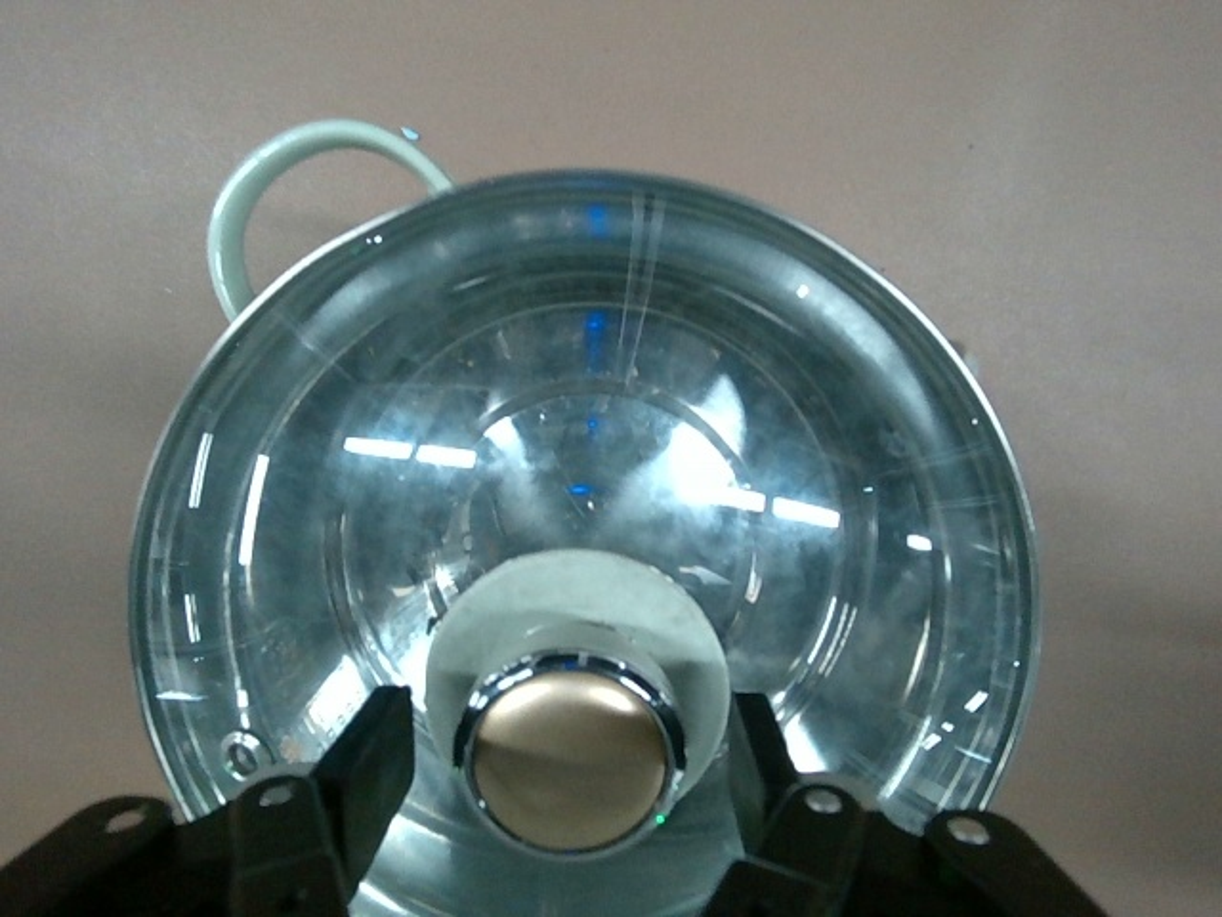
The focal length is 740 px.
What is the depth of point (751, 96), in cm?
30.3
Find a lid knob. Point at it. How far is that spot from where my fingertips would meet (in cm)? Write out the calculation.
Where the fingertips would meet: at (570, 746), depth ≈ 16.4 cm
Lid knob: at (569, 751), depth ≈ 14.0 cm
Ahead = object depth − fingertip depth = 14.0 − 16.4 = -2.4 cm
Right of the fingertips ≈ 0.1 cm
Down from the fingertips ≈ -0.8 cm
Distance = √(ahead² + right² + down²) = √((-2.4)² + 0.1² + (-0.8)²) = 2.5 cm
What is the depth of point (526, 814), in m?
0.14
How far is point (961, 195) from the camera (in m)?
0.31
